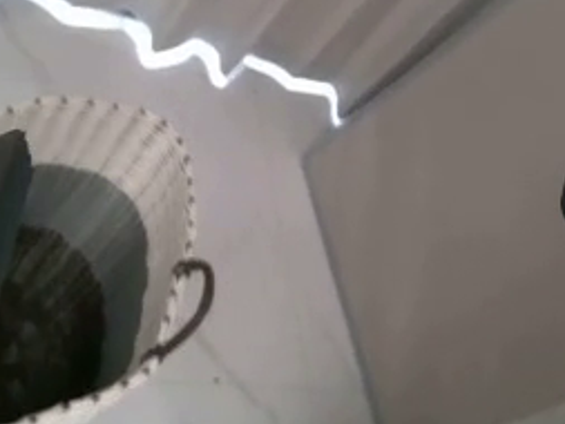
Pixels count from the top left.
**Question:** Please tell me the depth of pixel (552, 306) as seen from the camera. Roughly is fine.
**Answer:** approximately 130 centimetres

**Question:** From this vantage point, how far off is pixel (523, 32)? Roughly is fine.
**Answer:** approximately 142 centimetres

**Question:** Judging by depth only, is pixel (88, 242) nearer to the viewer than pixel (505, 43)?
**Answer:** yes

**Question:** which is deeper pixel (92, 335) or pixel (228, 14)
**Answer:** pixel (228, 14)

